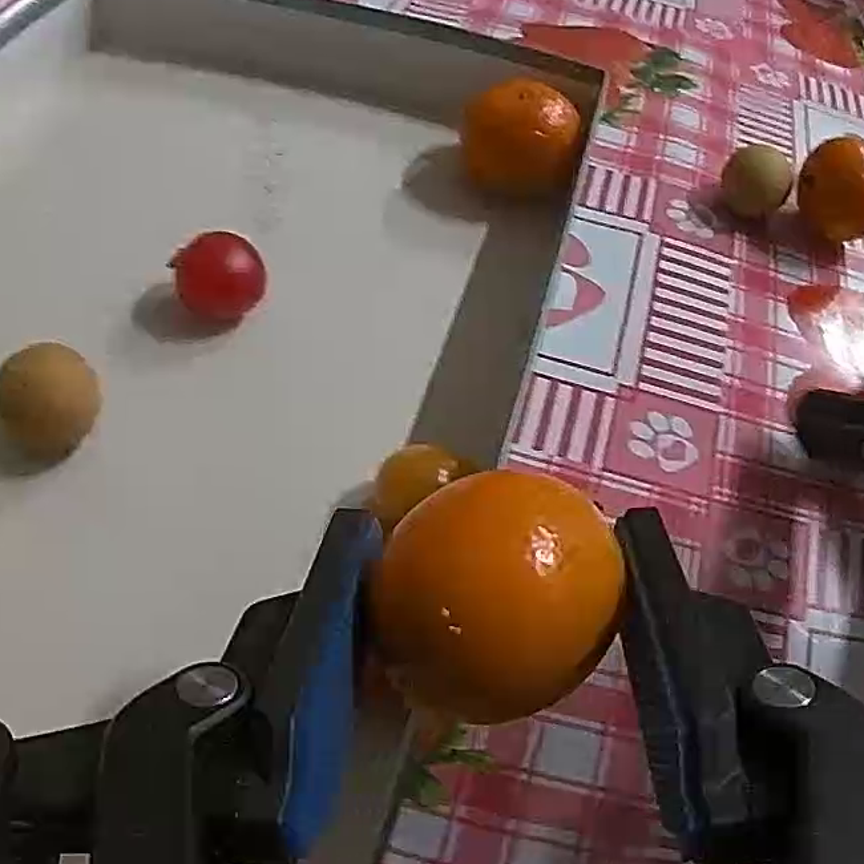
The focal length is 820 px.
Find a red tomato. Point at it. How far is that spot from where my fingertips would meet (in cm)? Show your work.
Where the fingertips would meet: pixel (495, 535), depth: about 13.1 cm
Red tomato: pixel (219, 278), depth: about 20.2 cm
Forward = object depth - fingertip depth = 20.2 - 13.1 = 7.1 cm
Right of the fingertips: about -7.1 cm
Down from the fingertips: about -4.6 cm
Total distance = sqrt(forward^2 + right^2 + down^2) = sqrt(7.1^2 + (-7.1)^2 + (-4.6)^2) = 11.0 cm
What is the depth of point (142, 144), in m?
0.257
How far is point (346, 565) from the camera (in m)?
0.102
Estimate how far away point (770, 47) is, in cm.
37.4
